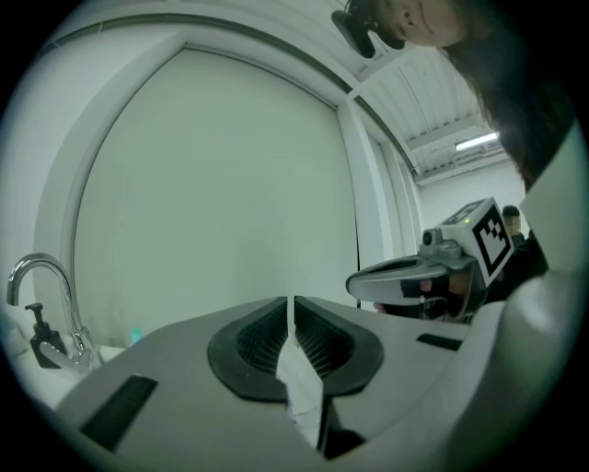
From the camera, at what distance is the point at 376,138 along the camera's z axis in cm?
158.7

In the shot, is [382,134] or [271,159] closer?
[271,159]

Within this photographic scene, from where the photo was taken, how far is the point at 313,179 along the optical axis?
0.791m

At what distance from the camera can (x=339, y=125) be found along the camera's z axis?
112.8cm

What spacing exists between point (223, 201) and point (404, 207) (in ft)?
6.355

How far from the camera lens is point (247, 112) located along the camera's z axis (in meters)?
0.593

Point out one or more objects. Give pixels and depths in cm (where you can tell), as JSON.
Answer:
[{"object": "wall", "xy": [213, 194], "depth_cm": 47.0}, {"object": "small white tag", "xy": [299, 392]}]

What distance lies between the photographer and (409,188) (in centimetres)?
200.1

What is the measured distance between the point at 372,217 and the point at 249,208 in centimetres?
81.2

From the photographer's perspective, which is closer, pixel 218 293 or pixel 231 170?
pixel 218 293

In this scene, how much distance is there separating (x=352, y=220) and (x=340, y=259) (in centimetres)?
31.2

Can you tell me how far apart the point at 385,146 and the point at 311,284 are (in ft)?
7.242

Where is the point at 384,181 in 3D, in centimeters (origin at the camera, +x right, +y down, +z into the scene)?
(106.9, -62.3, 142.5)

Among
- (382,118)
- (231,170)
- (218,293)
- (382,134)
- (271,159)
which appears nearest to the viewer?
(218,293)

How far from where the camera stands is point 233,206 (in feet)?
1.674

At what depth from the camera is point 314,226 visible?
0.741m

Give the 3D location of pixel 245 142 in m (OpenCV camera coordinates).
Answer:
(-0.233, -0.434, 0.571)

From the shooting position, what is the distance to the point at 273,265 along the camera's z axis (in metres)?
0.575
